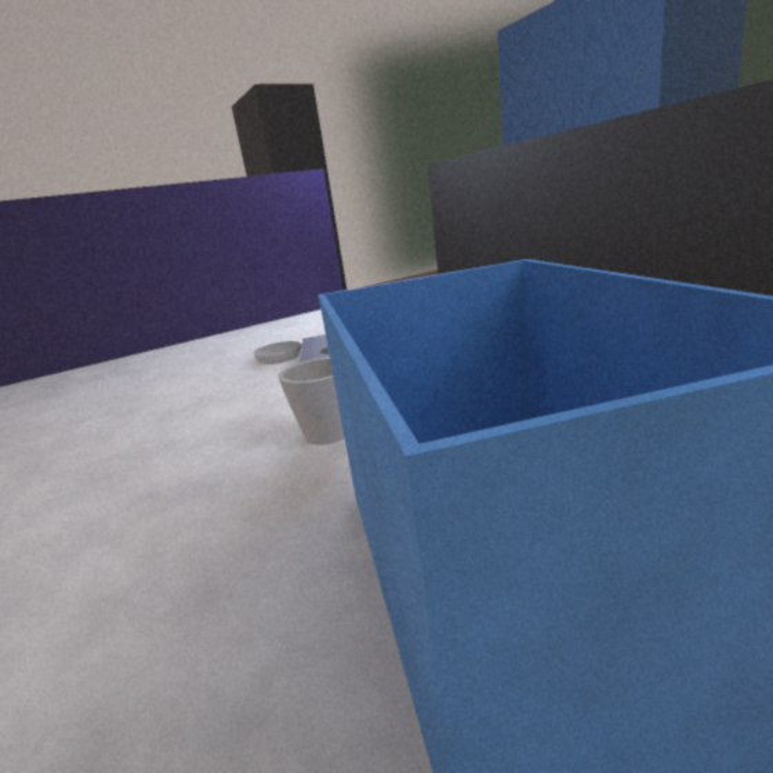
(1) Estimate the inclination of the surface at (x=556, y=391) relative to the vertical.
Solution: Roughly 0 deg
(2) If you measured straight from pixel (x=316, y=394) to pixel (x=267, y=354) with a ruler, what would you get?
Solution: Roughly 39.7 centimeters
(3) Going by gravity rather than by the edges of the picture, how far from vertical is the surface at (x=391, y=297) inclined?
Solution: Roughly 0 deg
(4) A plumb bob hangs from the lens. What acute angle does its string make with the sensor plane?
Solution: Roughly 20 deg
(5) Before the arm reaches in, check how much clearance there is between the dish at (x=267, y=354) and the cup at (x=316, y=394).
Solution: Roughly 26.2 centimeters
